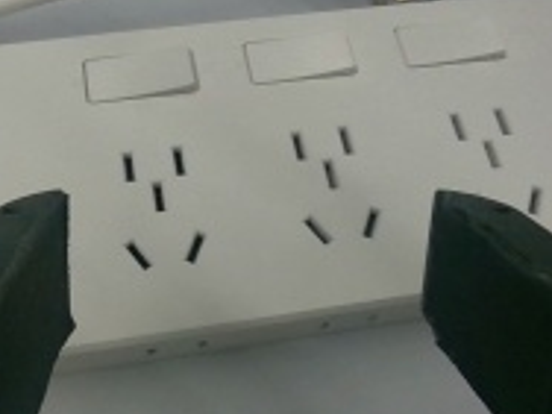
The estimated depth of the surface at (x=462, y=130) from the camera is 7 in.
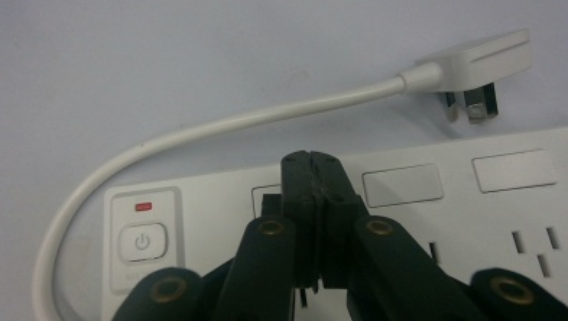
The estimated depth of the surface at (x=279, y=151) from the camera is 6 in.
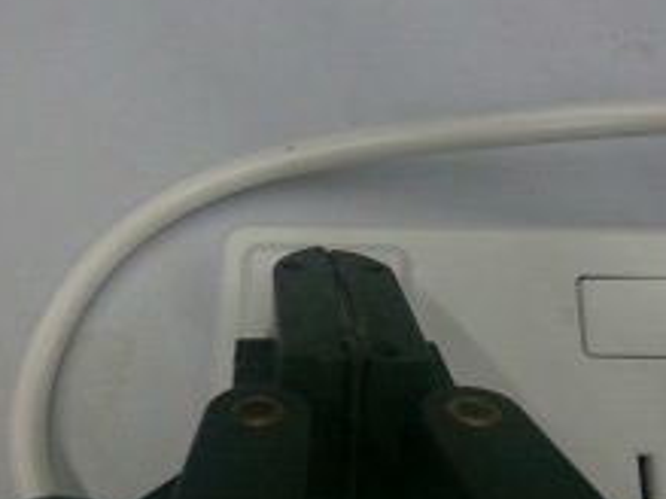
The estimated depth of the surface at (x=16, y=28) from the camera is 6 in.
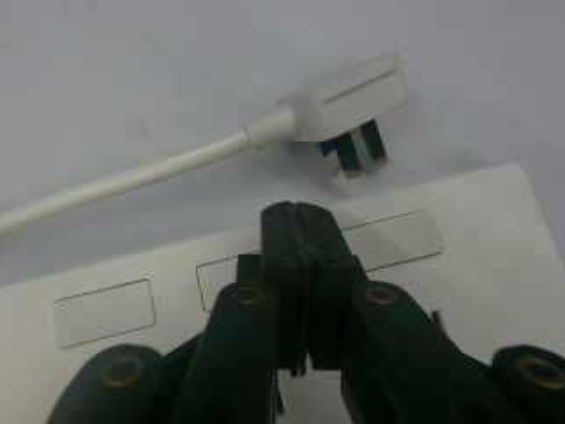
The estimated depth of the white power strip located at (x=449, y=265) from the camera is 5 in.
